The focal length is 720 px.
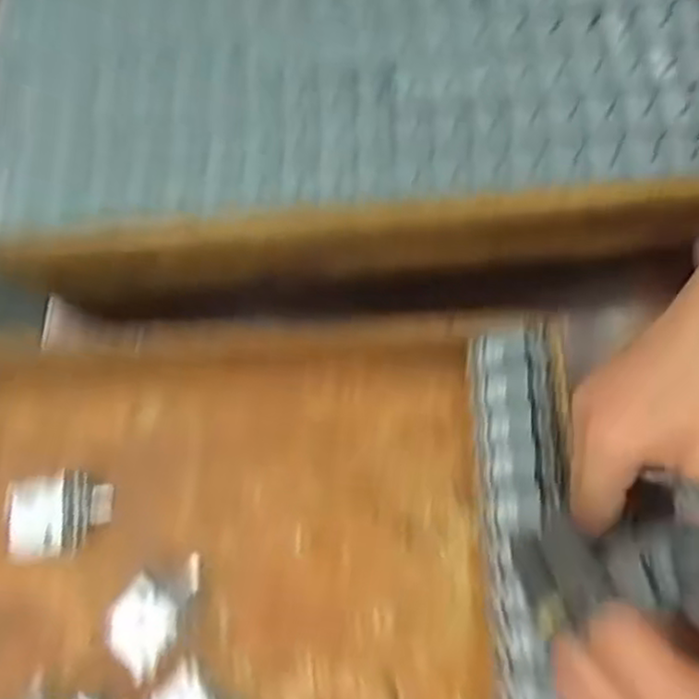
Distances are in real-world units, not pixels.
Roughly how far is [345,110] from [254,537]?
10.88 inches

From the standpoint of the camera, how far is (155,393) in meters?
0.491

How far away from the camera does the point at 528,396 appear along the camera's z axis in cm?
43.1

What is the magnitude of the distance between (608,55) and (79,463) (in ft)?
1.395

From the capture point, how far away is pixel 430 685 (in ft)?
1.432

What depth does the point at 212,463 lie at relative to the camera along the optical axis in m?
0.489

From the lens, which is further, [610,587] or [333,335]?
[333,335]

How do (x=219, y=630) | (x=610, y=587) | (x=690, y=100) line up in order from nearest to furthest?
(x=610, y=587) → (x=690, y=100) → (x=219, y=630)

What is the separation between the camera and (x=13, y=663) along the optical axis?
1.483ft

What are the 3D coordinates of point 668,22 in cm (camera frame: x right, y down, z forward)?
(20.5, -21.1, 42.7)

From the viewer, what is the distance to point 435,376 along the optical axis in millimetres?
475

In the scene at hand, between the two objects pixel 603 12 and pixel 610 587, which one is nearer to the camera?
pixel 610 587

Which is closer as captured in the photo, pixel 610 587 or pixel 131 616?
pixel 610 587

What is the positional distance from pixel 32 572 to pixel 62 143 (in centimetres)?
26.0

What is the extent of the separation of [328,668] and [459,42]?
0.397m

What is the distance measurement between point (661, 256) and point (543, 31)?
179 millimetres

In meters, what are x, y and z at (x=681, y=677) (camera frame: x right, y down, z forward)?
(0.122, 0.119, 0.259)

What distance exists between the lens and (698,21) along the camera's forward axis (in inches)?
16.79

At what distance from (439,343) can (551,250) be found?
4.17 inches

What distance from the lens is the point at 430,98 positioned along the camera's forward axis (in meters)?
0.445

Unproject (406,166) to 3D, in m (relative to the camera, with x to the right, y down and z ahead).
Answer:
(0.037, -0.114, 0.437)

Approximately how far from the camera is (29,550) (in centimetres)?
44.9

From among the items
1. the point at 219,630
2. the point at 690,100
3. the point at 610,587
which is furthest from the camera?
the point at 219,630
